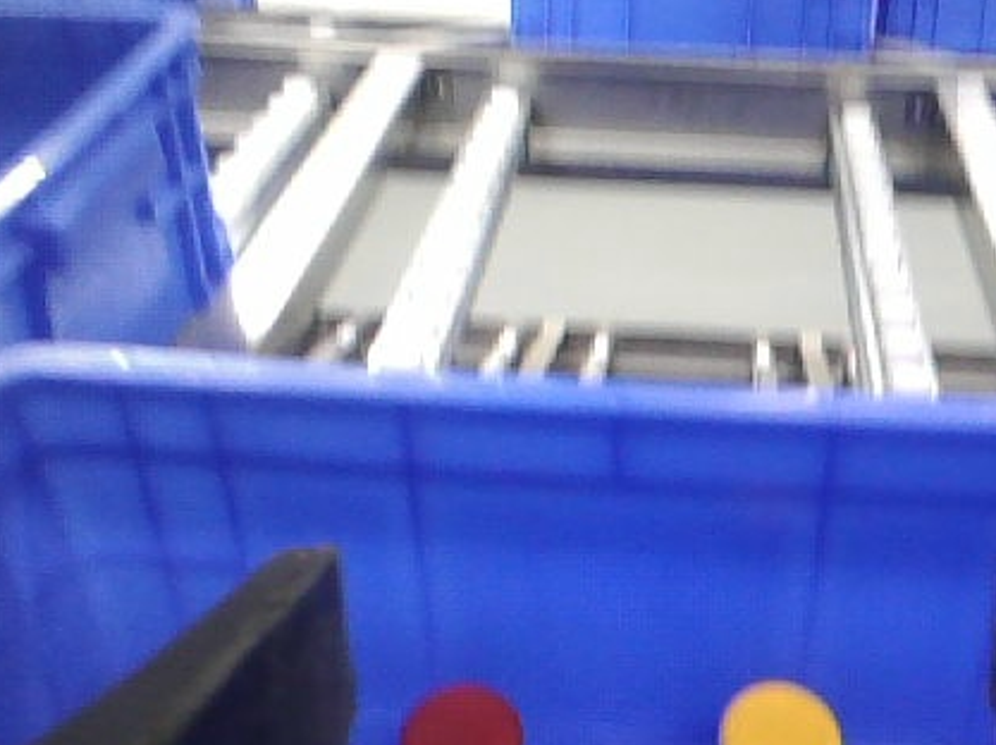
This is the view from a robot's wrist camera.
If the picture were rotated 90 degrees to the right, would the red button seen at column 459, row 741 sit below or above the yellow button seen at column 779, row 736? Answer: above
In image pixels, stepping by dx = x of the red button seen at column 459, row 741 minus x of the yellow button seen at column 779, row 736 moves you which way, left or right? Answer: left
